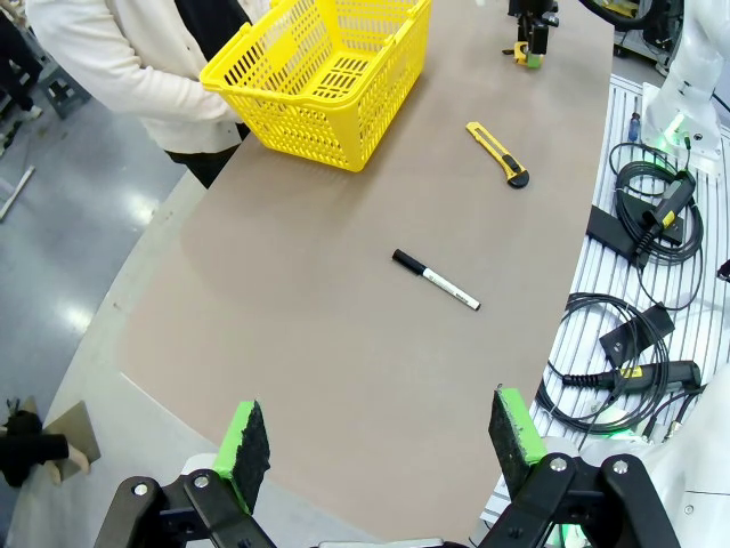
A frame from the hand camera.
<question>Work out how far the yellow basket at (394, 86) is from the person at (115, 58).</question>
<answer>They're about 44.9 cm apart.</answer>
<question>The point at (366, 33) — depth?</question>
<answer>Depth: 69.1 cm.</answer>
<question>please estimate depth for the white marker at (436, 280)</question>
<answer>Close to 54.0 cm.</answer>
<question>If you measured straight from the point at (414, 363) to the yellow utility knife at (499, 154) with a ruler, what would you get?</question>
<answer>Roughly 34.5 cm.</answer>
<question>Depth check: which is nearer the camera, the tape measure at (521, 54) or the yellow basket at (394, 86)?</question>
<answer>The yellow basket is closer to the camera.</answer>
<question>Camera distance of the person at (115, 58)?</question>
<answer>50.5 cm.</answer>
